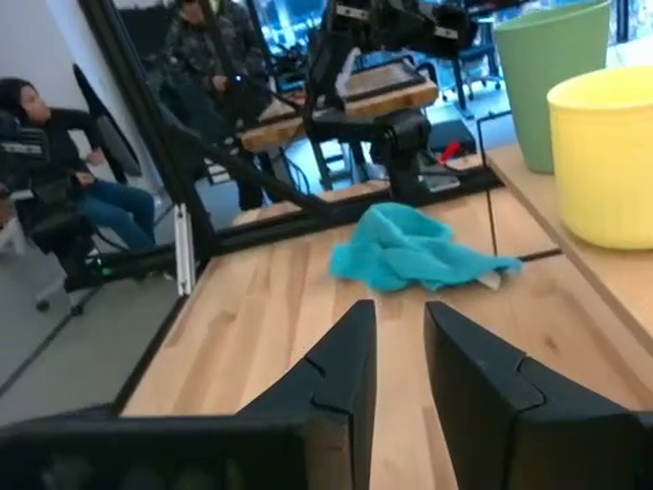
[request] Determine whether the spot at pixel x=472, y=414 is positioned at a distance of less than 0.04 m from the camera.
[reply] no
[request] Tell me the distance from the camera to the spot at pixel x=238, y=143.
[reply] about 1.75 m
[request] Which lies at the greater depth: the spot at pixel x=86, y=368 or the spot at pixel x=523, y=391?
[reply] the spot at pixel x=86, y=368
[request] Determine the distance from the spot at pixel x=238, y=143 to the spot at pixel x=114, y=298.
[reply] about 1.66 m
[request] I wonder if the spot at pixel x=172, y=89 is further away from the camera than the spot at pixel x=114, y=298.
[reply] no
